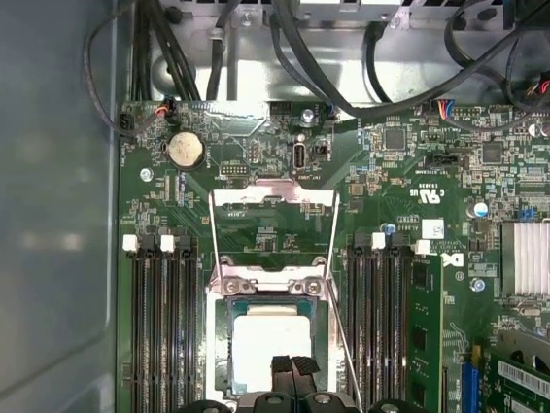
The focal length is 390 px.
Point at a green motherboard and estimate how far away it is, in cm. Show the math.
Location: (416, 201)
Edge pixels: (119, 268), (522, 268)
Size in the image = 522 - 119 = 403 px
Physical size ≈ 23.1 cm
Distance = focal length · physical size / size in the image = 390 · 23.1 / 403 = 22.4 cm
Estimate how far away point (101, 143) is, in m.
0.21
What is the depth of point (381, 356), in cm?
22.1
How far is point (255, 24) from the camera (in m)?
0.24
